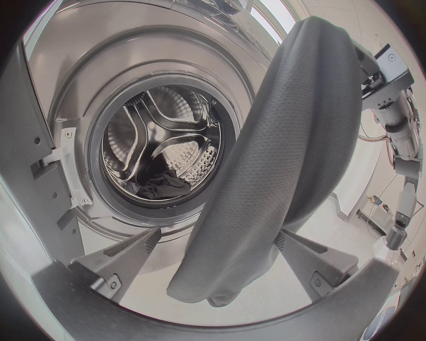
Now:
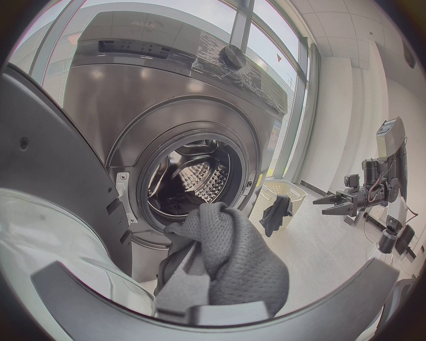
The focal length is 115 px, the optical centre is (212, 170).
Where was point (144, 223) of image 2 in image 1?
[100, 205]
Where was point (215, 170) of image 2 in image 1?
[205, 152]
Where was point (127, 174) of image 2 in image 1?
[73, 130]
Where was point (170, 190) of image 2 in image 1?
[151, 172]
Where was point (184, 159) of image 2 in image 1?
[168, 135]
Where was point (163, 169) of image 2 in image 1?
[142, 145]
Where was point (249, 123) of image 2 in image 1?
[246, 78]
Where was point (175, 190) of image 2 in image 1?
[157, 173]
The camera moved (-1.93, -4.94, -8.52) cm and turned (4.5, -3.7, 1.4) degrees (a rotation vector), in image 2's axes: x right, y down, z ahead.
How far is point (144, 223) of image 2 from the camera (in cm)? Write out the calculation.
In image 1: (100, 205)
Lens distortion: too large to triangulate
Estimated depth ≈ 24.4 cm
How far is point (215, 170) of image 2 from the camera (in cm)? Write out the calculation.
In image 1: (205, 152)
Lens distortion: small
Corrected for the turn = (205, 152) rotated by (-4.5, 3.7, -1.4) degrees = (212, 161)
Parallax in y = 161 - 170 = -9 px, too small to triangulate
Estimated depth ≈ 66.6 cm
